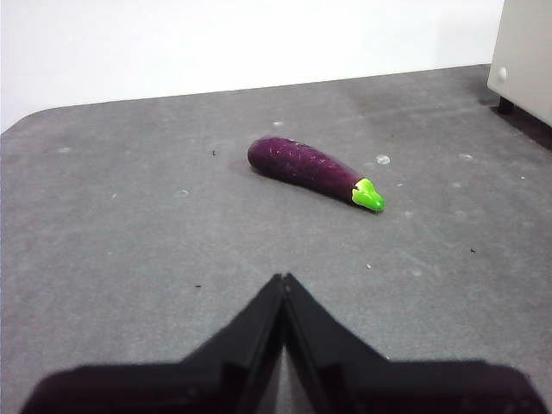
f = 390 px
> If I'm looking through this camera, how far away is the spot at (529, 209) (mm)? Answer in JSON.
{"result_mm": 353}
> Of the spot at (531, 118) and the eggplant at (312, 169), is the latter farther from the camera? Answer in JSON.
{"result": false}
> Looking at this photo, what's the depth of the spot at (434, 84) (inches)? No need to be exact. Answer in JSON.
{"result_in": 26}
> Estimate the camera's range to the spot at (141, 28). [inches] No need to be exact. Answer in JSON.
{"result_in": 25}
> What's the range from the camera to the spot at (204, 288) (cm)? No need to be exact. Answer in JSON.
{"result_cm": 30}
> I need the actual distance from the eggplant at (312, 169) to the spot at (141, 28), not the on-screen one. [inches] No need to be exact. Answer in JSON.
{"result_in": 18}
